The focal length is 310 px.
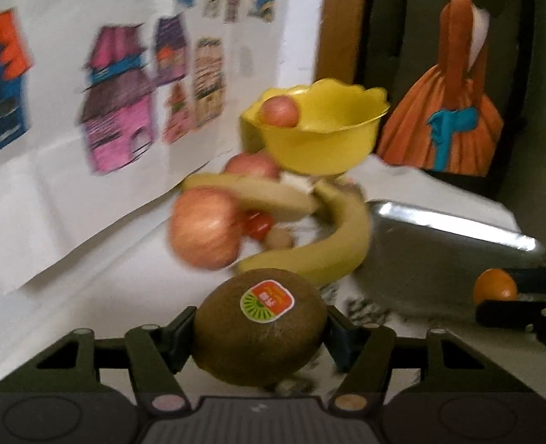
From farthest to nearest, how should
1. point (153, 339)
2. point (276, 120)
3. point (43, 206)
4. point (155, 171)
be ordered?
1. point (276, 120)
2. point (155, 171)
3. point (43, 206)
4. point (153, 339)

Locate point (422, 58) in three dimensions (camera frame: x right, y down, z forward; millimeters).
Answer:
(443, -485, 749)

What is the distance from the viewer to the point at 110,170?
209 mm

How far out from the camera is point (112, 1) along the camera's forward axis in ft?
0.502

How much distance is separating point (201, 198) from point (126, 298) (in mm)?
94

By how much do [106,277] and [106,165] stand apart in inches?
3.41

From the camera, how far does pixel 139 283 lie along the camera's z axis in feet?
0.719

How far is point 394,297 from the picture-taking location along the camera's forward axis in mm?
242

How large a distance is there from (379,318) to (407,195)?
0.983 ft

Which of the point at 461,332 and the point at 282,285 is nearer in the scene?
the point at 282,285

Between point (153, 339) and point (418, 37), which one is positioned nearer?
point (153, 339)

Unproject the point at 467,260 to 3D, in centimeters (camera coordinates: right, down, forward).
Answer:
(22.5, 4.1, 30.7)

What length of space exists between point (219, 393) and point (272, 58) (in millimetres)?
543

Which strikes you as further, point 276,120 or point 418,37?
point 418,37

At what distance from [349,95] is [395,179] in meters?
0.166

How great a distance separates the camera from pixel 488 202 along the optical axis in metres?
0.511

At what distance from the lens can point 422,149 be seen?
0.914 meters

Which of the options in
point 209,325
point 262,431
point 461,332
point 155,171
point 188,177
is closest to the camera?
point 262,431

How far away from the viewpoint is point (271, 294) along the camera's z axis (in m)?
0.128

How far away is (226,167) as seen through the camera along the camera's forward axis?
1.086 ft

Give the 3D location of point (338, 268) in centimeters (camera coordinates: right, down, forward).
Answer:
(5.3, 3.7, 24.5)

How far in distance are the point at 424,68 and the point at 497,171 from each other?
2.078 ft

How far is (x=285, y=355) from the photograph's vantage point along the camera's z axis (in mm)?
117
